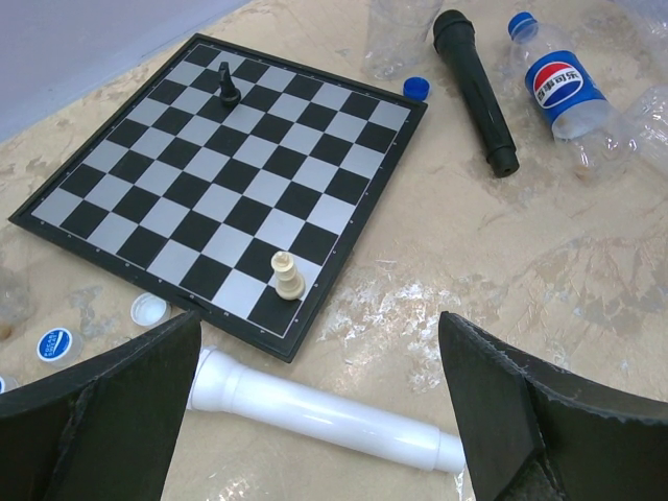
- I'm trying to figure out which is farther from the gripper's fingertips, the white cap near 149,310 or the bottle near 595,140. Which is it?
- The bottle.
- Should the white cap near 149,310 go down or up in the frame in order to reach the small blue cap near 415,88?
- Up.
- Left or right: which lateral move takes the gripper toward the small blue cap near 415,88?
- Right.
